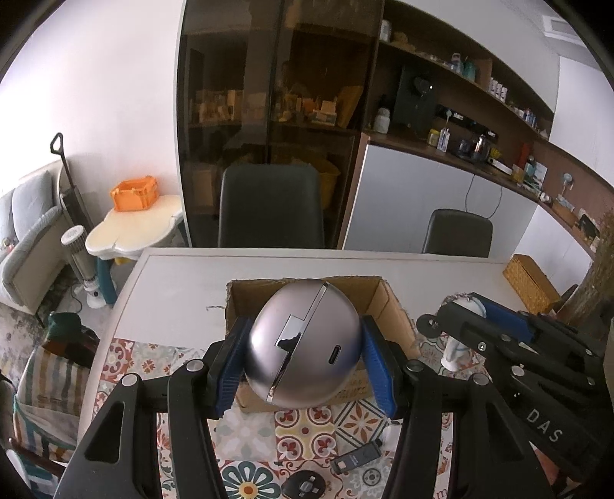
### I want to know how far point <357, 129> is from the camera. Answer in a sentence.
Point <357, 129> sits 93.0 cm from the camera.

### Looking at this photo, what's the depth of point <393, 298>? Answer in a sentence.
In this image, the depth of point <393, 298> is roughly 32.2 cm.

### Which is farther away in this picture, point <474, 356> or point <384, 263>? Answer in a sentence.
In terms of distance to the camera, between point <474, 356> and point <384, 263> the larger belongs to point <384, 263>.

### Is point <347, 85> nearer the camera than point <332, 325> is? (Y/N)
N.

### Distance of point <214, 397> from the lens? Answer in a sentence.
The estimated depth of point <214, 397> from the camera is 6.4 cm.

### Using depth, how far is point <347, 85> from point <214, 397>? Answer in a sentence.
Point <347, 85> and point <214, 397> sit about 115.5 cm from each other.

